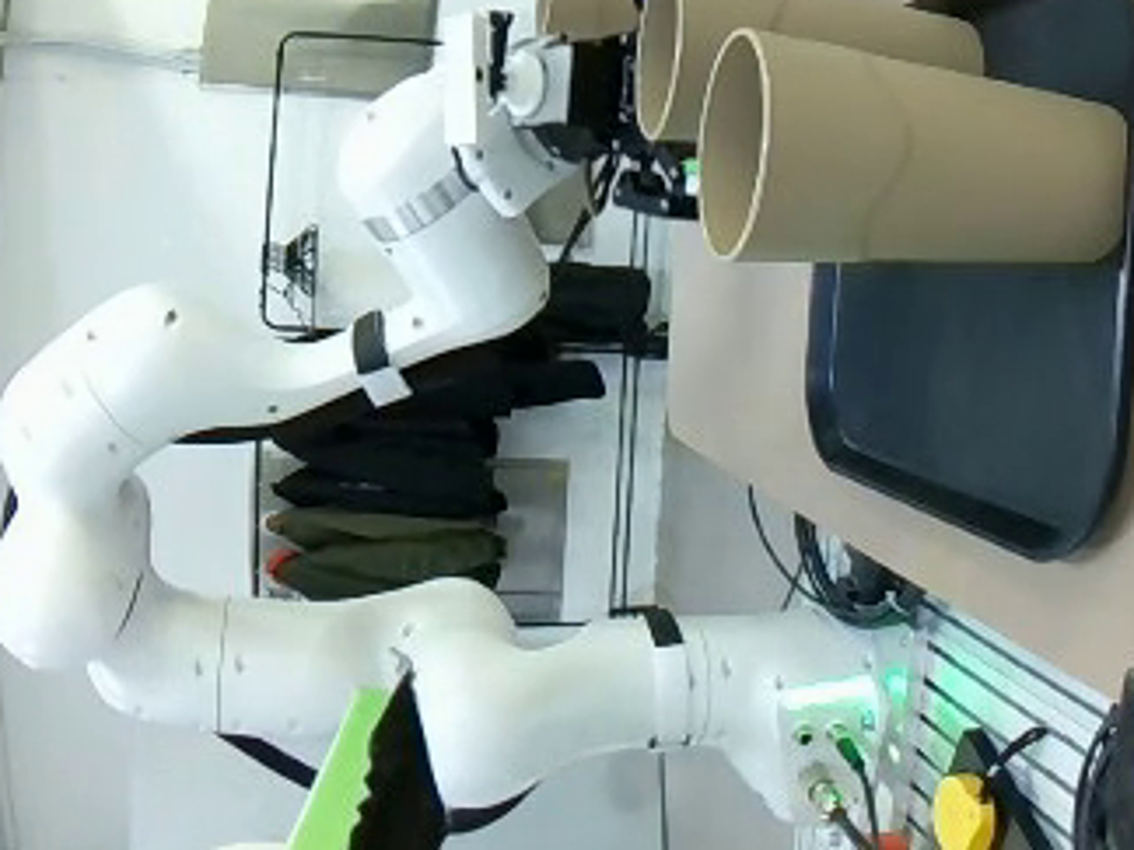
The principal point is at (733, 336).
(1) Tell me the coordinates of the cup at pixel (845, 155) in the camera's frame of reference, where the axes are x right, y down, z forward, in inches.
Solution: 1.4, -2.6, 17.0
